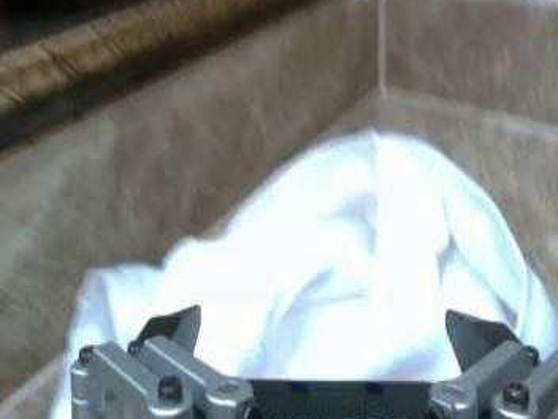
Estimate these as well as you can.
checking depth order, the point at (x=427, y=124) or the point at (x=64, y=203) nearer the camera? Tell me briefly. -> The point at (x=64, y=203) is nearer.
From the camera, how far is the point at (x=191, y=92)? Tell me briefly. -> I'd say 0.410 meters.
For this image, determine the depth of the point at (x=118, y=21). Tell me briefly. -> Estimated at 0.348 meters.
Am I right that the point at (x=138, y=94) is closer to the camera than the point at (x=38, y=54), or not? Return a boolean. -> false
